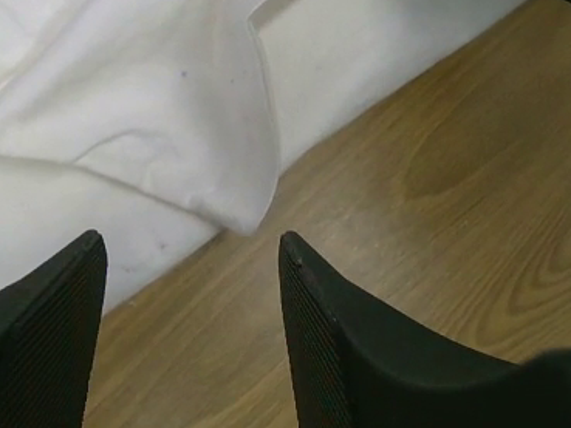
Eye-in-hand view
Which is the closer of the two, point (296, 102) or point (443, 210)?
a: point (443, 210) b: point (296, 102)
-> b
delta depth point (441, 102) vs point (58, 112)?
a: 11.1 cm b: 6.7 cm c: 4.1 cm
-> b
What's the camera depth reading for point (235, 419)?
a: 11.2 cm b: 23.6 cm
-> b
